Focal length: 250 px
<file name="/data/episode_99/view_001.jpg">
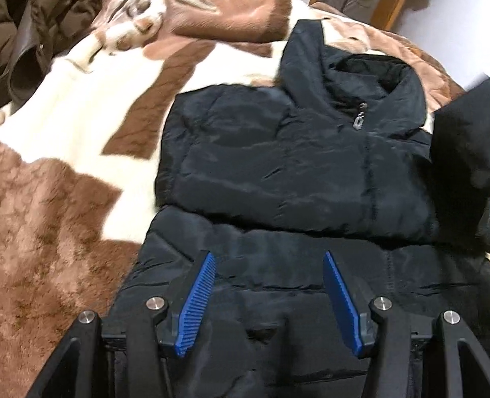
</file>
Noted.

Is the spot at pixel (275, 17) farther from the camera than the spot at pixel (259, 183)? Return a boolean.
True
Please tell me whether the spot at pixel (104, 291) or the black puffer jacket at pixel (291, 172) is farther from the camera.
black puffer jacket at pixel (291, 172)
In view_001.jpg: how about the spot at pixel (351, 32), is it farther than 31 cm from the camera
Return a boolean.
True
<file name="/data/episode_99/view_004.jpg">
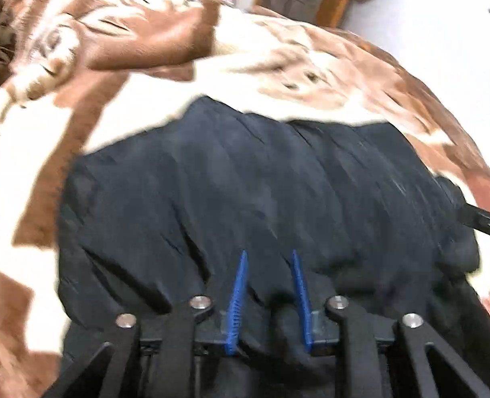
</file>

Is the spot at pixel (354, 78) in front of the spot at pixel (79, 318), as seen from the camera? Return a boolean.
False
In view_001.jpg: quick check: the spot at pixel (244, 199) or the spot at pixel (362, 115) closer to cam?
spot at pixel (244, 199)
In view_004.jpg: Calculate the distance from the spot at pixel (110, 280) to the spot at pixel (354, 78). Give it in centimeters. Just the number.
68.0
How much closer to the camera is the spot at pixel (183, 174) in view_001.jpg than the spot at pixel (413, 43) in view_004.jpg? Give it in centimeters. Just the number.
98.8
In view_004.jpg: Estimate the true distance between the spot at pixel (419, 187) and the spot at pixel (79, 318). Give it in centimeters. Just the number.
33.1
